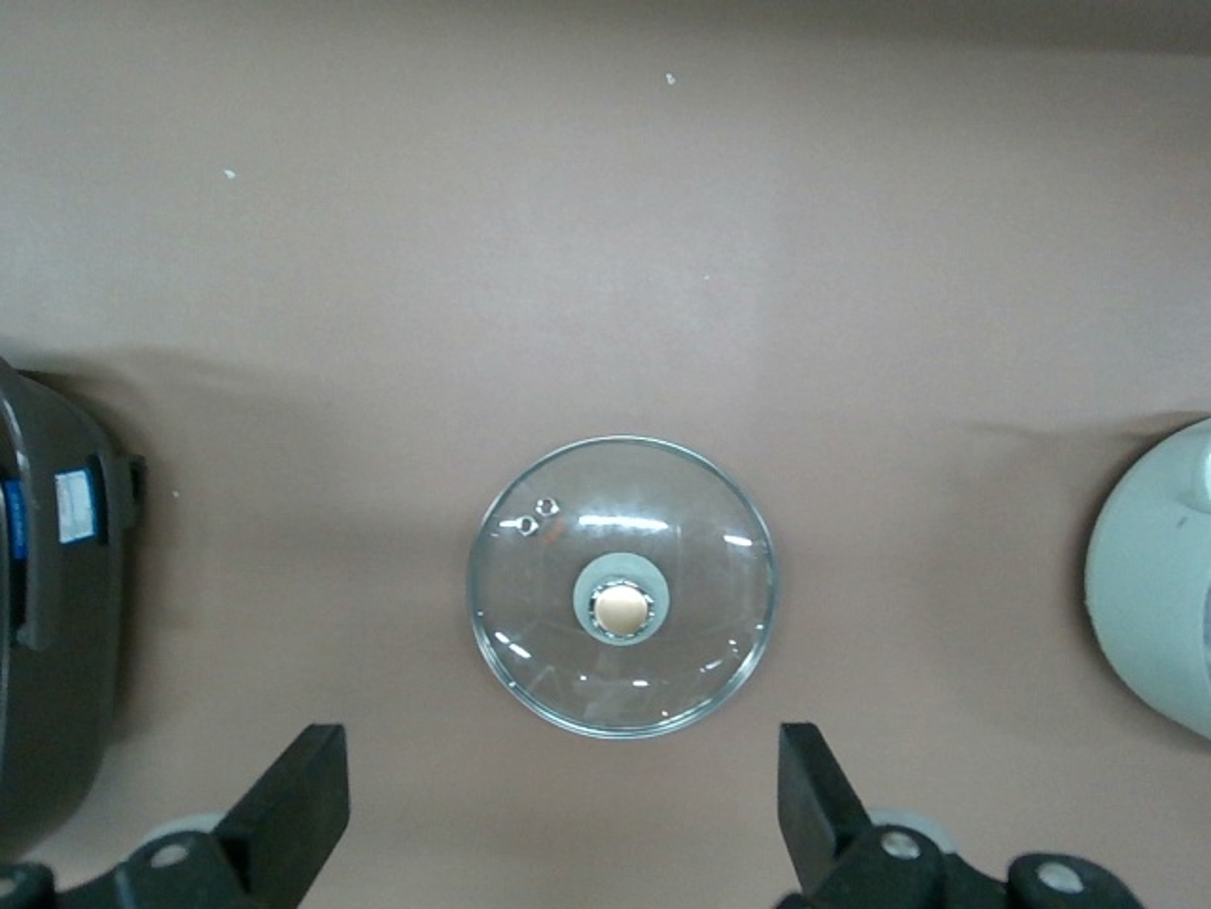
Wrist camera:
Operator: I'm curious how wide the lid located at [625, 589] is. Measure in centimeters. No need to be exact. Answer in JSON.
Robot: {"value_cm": 24}
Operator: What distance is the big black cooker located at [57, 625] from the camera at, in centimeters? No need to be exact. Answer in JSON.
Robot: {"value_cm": 46}
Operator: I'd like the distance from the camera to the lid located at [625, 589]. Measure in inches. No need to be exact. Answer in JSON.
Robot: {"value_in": 21}
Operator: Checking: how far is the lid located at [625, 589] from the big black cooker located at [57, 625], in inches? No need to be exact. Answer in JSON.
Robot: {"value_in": 14}
